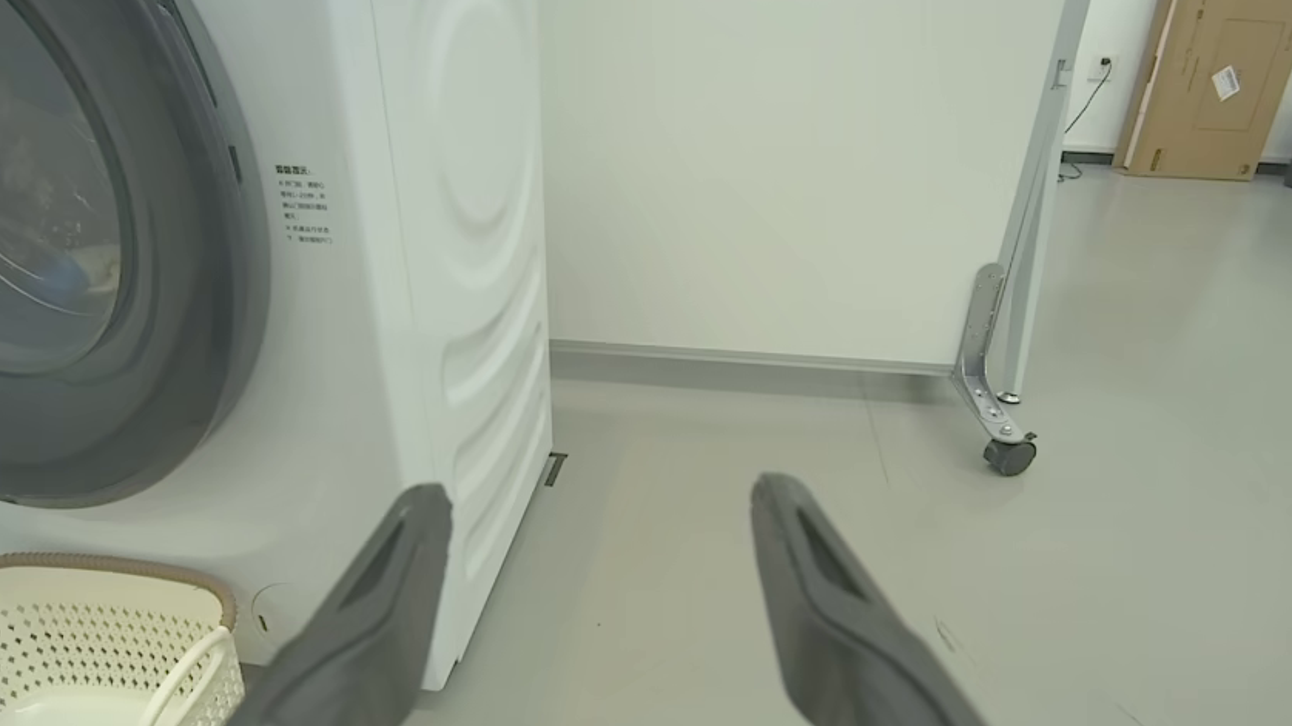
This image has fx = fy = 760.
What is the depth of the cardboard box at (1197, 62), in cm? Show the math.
Real size ≈ 54.5 cm
Edges: (1145, 48), (1285, 87)
Apparent size = √((1285 - 1145)² + (87 - 48)²) = 145 px
Depth = focal length · real size / apparent size = 760 · 54.5 / 145 = 285.7 cm
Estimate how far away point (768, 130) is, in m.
1.03
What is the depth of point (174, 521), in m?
0.61
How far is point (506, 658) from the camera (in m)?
0.73
